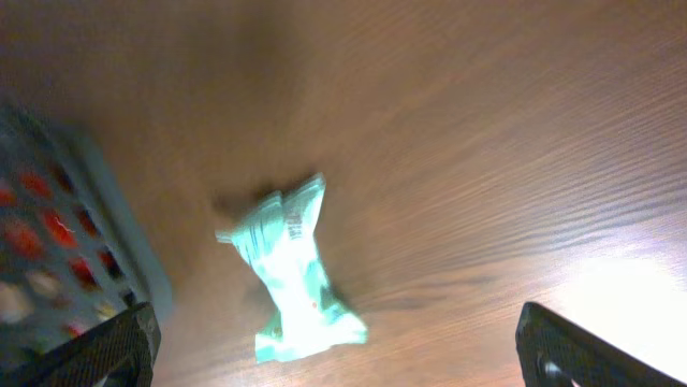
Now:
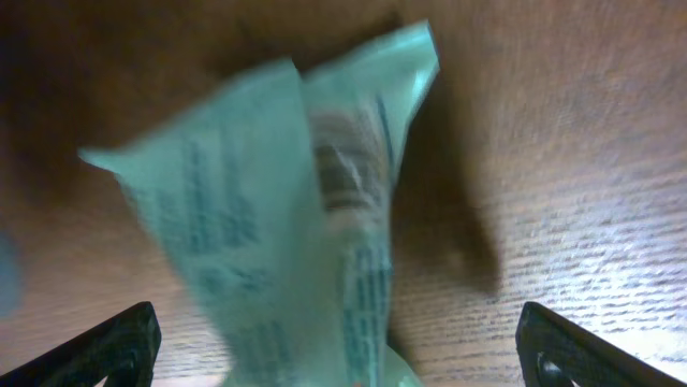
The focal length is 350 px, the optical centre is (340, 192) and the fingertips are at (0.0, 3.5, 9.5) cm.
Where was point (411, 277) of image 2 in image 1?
[336, 266]
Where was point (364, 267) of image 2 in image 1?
[308, 259]
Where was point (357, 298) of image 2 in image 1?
[306, 268]
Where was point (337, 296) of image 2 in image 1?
[300, 271]
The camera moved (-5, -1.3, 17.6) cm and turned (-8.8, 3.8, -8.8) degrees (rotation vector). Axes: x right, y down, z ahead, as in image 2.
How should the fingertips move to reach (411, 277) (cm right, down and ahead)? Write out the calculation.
Same point in image 1: (336, 266)
Lens distortion: small
Corrected for the turn = (336, 266) rotated by (8.8, -3.8, 8.8) degrees = (306, 208)
Parallax in x = 306 - 411 = -105 px
Pixels from centre = 306 - 340 = -34 px
Depth = (focal length · move right - pixels from centre · move ahead) / parallax = (350 · (-5) - (-34) · 17.6) / (-105) = (-1750 - (-598.4)) / (-105) = -1151.6 / (-105) = 11.0 cm
Right of the camera = (x - centre x) · depth / focal length = (411 - 340) · 11.0 / 350 = 2.2 cm
Down from the camera = (y - centre y) · depth / focal length = (277 - 192) · 11.0 / 350 = 2.7 cm
Offset = (right, down, depth) - fingertips = (2.2, 2.7, 11.0) - (0.0, 3.5, 9.5) = (2.2, -0.8, 1.5) cm
Between the fingers? no
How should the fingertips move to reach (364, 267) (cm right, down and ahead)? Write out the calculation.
Same point in image 1: (308, 259)
Lens distortion: small
Corrected for the turn = (308, 259) rotated by (8.8, -3.8, 8.8) degrees = (279, 198)
Parallax in x = 279 - 364 = -85 px
Pixels from centre = 279 - 340 = -61 px
Depth = (focal length · move right - pixels from centre · move ahead) / parallax = (350 · (-5) - (-61) · 17.6) / (-85) = (-1750 - (-1073.6)) / (-85) = -676.4 / (-85) = 8.0 cm
Right of the camera = (x - centre x) · depth / focal length = (364 - 340) · 8.0 / 350 = 0.5 cm
Down from the camera = (y - centre y) · depth / focal length = (267 - 192) · 8.0 / 350 = 1.7 cm
Offset = (right, down, depth) - fingertips = (0.5, 1.7, 8.0) - (0.0, 3.5, 9.5) = (0.5, -1.8, -1.5) cm
Between the fingers? no
